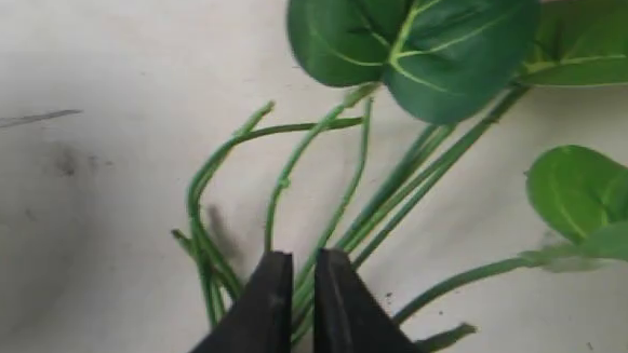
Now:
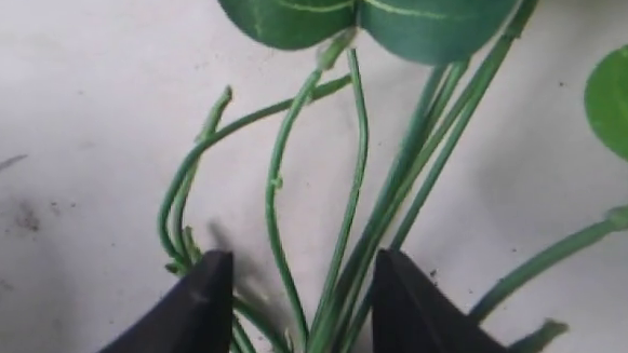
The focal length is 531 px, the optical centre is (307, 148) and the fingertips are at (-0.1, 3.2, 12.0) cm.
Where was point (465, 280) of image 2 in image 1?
[410, 292]
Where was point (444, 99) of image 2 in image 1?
[425, 156]
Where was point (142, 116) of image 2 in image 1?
[191, 104]
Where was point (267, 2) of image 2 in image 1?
[321, 47]
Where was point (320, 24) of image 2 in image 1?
[354, 73]
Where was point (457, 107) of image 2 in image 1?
[433, 167]
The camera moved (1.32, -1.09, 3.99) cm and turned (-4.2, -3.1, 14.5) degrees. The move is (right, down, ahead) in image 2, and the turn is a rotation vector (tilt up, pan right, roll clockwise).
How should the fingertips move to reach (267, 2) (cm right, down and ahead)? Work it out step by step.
Match in image 1: (321, 47)
Lens distortion: small
Without the rotation = (321, 47) rotated by (4.2, 3.1, -14.5) degrees = (319, 2)
Disparity in x = 319 - 267 = 52 px
Pixels from centre = 319 - 307 = 12 px
Depth = (focal length × move right - pixels from centre × move ahead) / disparity = (531 × 1.32 - 12 × 3.99) / 52 = (700.92 - 47.88) / 52 = 653.04 / 52 = 12.6 cm
Right of the camera = (x - centre x) × depth / focal length = (267 - 307) × 12.6 / 531 = -0.9 cm
Down from the camera = (y - centre y) × depth / focal length = (2 - 148) × 12.6 / 531 = -3.5 cm
From the fingertips = (right, down, depth) - fingertips = (-0.9, -3.5, 12.6) - (-0.1, 3.2, 12.0) = (-0.8, -6.7, 0.6) cm
Would the fingertips close on that exact spot? no
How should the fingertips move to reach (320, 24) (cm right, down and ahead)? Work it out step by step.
Match in image 1: (354, 73)
Lens distortion: small
Without the rotation = (354, 73) rotated by (4.2, 3.1, -14.5) degrees = (358, 19)
Disparity in x = 358 - 320 = 38 px
Pixels from centre = 358 - 307 = 51 px
Depth = (focal length × move right - pixels from centre × move ahead) / disparity = (531 × 1.32 - 51 × 3.99) / 38 = (700.92 - 203.49) / 38 = 497.43 / 38 = 13.1 cm
Right of the camera = (x - centre x) × depth / focal length = (320 - 307) × 13.1 / 531 = 0.3 cm
Down from the camera = (y - centre y) × depth / focal length = (24 - 148) × 13.1 / 531 = -3.1 cm
From the fingertips = (right, down, depth) - fingertips = (0.3, -3.1, 13.1) - (-0.1, 3.2, 12.0) = (0.4, -6.3, 1.1) cm
Would the fingertips close on that exact spot? no
